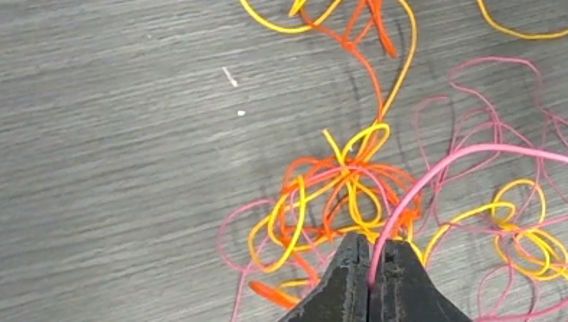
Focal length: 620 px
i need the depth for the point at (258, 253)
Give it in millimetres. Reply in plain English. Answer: 305 mm or so.
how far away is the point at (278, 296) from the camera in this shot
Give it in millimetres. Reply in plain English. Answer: 304 mm, roughly.
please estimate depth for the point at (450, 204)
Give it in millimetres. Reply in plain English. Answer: Somewhere near 318 mm.
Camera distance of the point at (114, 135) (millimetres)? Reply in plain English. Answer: Somewhere near 300 mm.
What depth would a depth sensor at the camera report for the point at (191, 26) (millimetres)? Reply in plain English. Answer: Somewhere near 305 mm.
